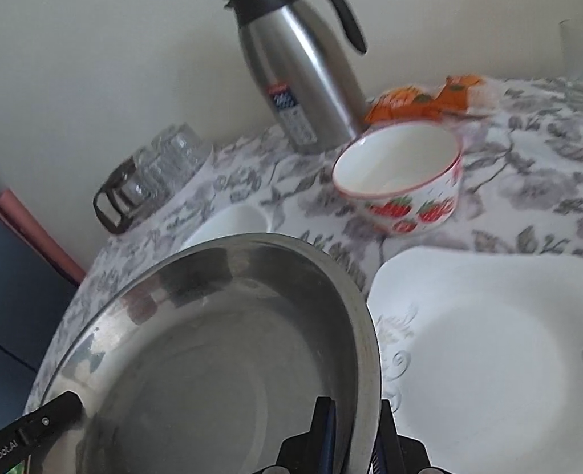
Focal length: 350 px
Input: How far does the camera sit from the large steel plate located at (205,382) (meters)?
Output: approx. 0.179m
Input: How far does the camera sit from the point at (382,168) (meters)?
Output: approx. 0.347m
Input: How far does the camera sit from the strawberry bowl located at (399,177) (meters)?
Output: approx. 0.349m
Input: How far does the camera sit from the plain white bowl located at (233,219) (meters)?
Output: approx. 0.360m
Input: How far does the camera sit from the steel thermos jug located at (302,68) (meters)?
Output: approx. 0.416m
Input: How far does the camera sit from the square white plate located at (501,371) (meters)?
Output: approx. 0.173m
